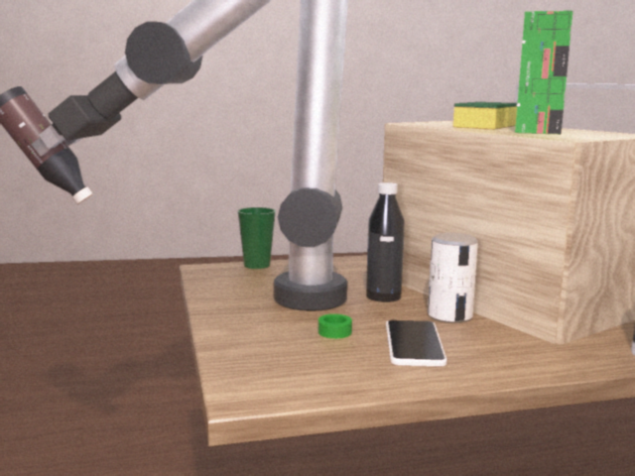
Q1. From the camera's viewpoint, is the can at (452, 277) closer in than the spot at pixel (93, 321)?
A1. yes

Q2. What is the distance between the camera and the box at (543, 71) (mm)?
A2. 957mm

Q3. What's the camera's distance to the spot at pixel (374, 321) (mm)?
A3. 986mm

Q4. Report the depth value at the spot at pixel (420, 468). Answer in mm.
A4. 1707mm

